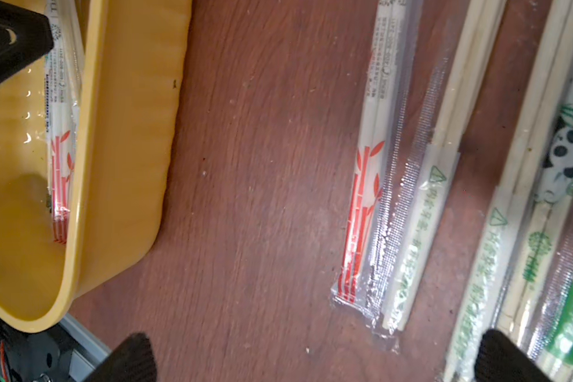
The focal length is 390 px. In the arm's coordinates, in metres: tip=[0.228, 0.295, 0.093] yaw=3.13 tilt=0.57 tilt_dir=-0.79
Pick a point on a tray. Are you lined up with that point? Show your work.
Tray: at (140, 32)
Spot straight below the gripper: (401, 251)
Gap right in the picture ~ -0.112 m
Gap up in the picture ~ 0.087 m
Picture right, in the arm's axes = (cos(yaw), sin(yaw)) = (cos(3.13), sin(3.13)) = (-1.000, 0.012)
Picture up, in the arm's axes = (-sin(yaw), cos(yaw)) = (-0.012, -1.000)
Move = gap right * picture right + gap up * picture up = -0.112 * (-1.000, 0.012) + 0.087 * (-0.012, -1.000) = (0.111, -0.088) m
Target = tip + move = (0.228, 0.295) + (0.111, -0.088) = (0.339, 0.207) m
Distance to move = sqrt(0.111**2 + (-0.088)**2) = 0.142 m
Lined up (within 0.02 m)? 0.142 >= 0.02, so no
